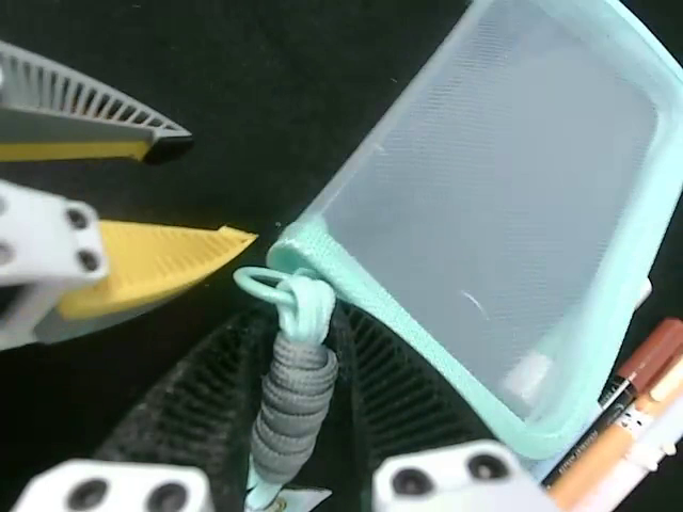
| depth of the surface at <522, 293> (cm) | 21.8 |
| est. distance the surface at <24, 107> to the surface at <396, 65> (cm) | 16.0 |
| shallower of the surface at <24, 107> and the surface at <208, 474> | surface at <208, 474> |
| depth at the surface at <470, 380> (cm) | 17.0 |
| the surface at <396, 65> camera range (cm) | 22.9 |
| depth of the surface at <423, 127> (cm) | 22.5 |
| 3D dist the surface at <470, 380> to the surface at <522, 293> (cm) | 6.6 |
